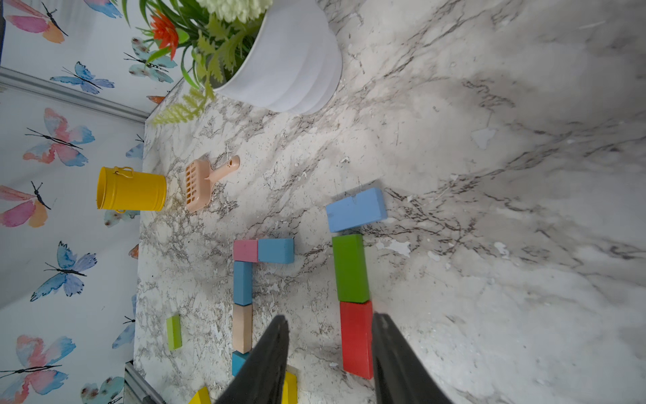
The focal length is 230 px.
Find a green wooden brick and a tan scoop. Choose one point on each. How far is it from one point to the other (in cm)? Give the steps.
Green wooden brick: at (353, 291), depth ≈ 21.9 cm
Tan scoop: at (203, 177), depth ≈ 42.7 cm
Gap across the image ≈ 28.5 cm
Depth gap = 42.7 - 21.9 = 20.8 cm
Straight-line distance = sqrt(gap across the image^2 + depth gap^2) = sqrt(28.5^2 + 20.8^2) = 35.3 cm
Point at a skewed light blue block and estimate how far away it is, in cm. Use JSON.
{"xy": [243, 275], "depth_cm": 32.9}
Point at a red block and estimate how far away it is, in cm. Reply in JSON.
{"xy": [355, 312], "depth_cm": 21.6}
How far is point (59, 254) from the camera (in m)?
0.607
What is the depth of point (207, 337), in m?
0.409
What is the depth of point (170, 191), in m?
0.562
